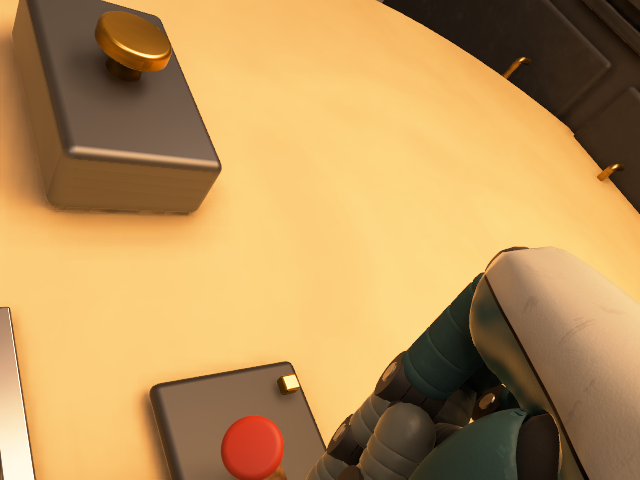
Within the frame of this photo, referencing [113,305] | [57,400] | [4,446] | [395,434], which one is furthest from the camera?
[113,305]

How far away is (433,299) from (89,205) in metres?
0.35

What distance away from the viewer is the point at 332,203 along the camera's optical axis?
584 mm

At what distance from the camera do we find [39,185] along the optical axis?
397 millimetres

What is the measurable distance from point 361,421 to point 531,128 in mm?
1133

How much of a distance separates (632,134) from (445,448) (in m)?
1.32

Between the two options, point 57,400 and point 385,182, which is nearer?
point 57,400

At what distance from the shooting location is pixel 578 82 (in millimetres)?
1300

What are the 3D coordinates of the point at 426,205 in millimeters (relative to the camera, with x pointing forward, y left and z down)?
(695, -136, -44)

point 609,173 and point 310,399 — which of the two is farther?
point 609,173

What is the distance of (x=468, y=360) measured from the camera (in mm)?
143

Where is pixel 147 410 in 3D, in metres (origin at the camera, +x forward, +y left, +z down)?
(0.336, 0.106, 0.105)

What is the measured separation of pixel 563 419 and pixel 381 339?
16.16 inches

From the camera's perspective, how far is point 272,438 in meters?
0.24

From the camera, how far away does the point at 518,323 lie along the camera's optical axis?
0.363 ft

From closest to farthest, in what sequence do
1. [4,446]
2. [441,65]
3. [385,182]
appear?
[4,446], [385,182], [441,65]

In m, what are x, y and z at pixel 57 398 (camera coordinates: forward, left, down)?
(0.312, 0.151, 0.091)

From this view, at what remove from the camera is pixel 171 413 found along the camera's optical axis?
1.074 ft

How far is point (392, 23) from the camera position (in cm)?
109.6

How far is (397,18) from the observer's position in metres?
1.14

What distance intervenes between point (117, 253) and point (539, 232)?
0.66 meters

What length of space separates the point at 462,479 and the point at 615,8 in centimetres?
146.1

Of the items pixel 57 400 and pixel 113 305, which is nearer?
pixel 57 400
